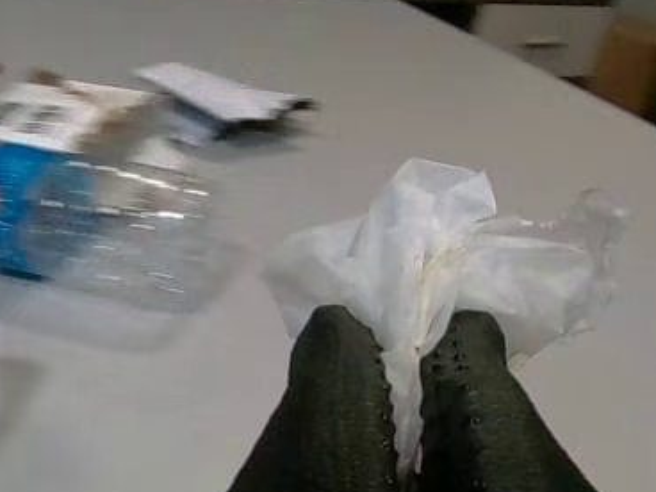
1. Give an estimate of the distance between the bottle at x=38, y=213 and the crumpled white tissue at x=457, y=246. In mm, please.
220 millimetres
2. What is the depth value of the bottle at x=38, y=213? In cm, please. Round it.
28 centimetres
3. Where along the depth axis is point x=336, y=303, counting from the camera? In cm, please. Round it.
9 centimetres
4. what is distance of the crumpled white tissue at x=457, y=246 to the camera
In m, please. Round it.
0.10 metres
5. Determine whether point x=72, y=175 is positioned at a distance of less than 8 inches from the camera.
no
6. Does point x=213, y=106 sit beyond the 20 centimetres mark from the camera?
yes
